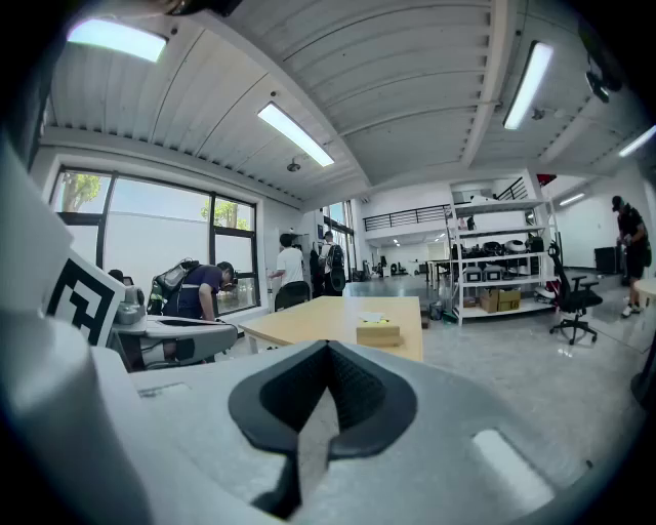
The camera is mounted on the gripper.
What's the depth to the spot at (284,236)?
Roughly 227.4 cm from the viewpoint.
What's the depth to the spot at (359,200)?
Roughly 491.4 cm from the viewpoint.
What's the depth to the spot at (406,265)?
Roughly 473.7 cm from the viewpoint.
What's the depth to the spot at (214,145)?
Roughly 143.3 cm from the viewpoint.
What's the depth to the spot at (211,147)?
Roughly 145.1 cm from the viewpoint.
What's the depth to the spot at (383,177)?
Roughly 268.4 cm from the viewpoint.
